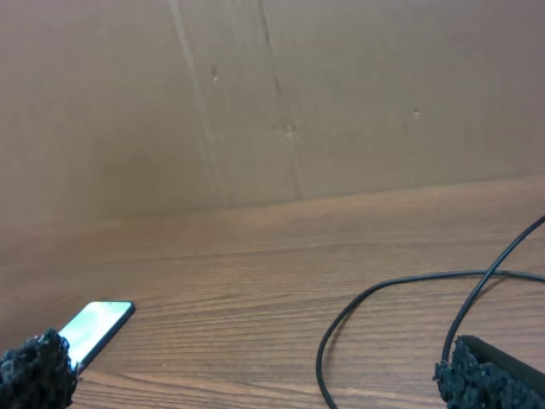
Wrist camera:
Q1. Fingertips: closer than 0.3 metres to the phone located at (94, 326)?
A) Yes B) No
A1. B

